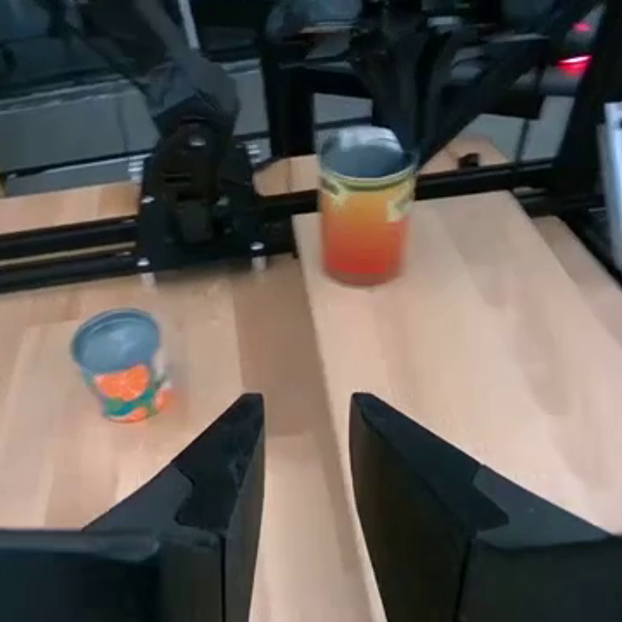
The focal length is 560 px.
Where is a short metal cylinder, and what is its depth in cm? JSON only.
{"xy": [367, 208], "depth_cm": 38.1}
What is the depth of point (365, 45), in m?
0.35
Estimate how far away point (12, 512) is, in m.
0.37
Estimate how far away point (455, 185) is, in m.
0.56
